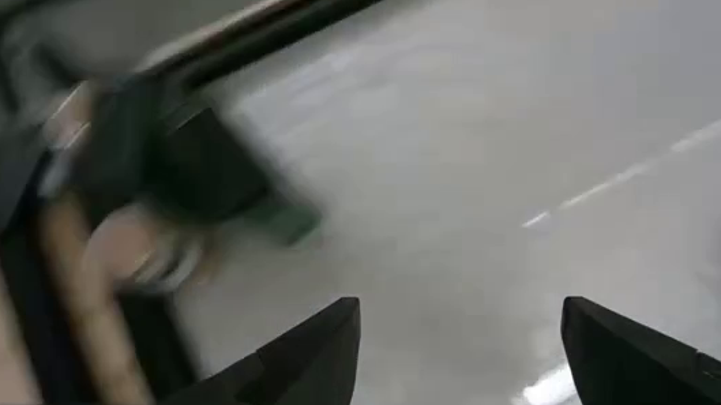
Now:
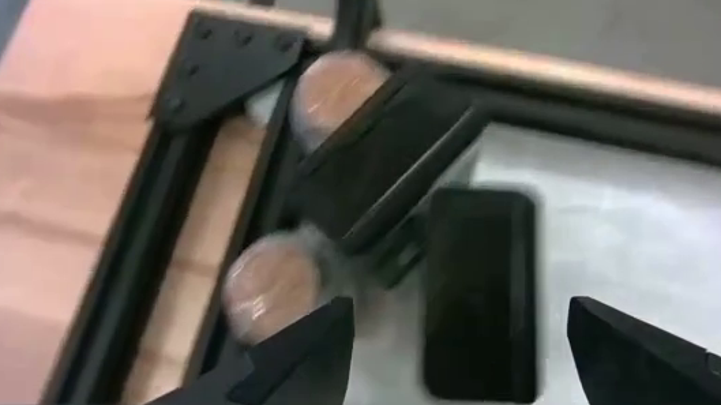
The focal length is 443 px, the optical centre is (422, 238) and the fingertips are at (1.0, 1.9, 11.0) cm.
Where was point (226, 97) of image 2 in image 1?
[19, 191]
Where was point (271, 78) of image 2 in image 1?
[38, 160]
